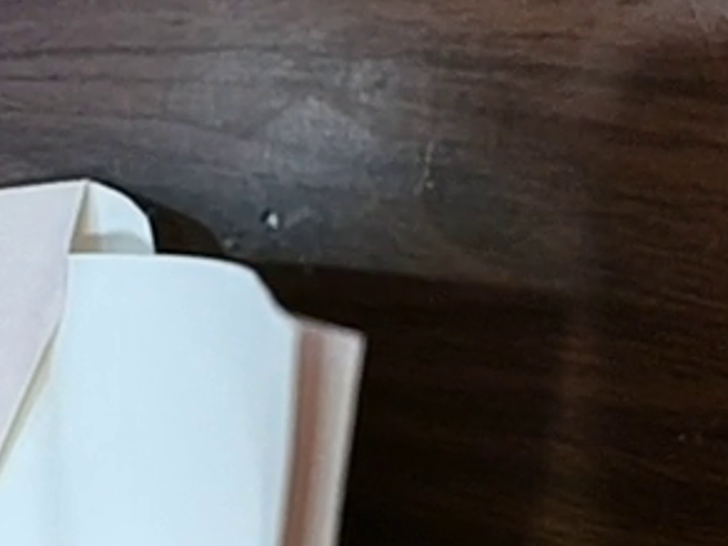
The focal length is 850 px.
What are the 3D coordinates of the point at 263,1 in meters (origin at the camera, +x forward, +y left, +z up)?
(0.104, 0.012, 0.035)

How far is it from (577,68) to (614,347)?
0.03 m

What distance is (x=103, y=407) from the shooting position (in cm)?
12.1

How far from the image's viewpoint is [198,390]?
110 millimetres

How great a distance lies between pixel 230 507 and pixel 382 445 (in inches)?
0.90

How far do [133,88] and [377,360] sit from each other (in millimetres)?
53

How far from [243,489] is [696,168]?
2.64 inches

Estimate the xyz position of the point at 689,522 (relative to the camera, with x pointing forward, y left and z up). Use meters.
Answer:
(0.083, -0.035, -0.025)

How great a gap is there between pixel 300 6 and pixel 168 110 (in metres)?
0.03

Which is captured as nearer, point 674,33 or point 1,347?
point 674,33

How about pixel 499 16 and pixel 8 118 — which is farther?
pixel 8 118

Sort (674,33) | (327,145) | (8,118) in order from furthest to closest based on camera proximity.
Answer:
(8,118) > (327,145) > (674,33)

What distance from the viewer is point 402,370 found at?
0.10 m

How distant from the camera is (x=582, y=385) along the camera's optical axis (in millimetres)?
89

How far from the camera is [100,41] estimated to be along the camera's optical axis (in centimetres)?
11.9

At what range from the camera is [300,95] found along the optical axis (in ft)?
0.34

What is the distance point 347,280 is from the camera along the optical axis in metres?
0.10

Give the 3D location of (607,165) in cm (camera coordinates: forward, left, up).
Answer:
(8.6, -2.5, 1.1)

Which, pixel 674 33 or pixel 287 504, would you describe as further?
pixel 287 504

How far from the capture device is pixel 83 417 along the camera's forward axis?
125mm

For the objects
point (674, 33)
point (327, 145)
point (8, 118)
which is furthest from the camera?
point (8, 118)

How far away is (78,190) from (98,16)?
0.03m

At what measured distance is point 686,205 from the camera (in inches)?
3.22
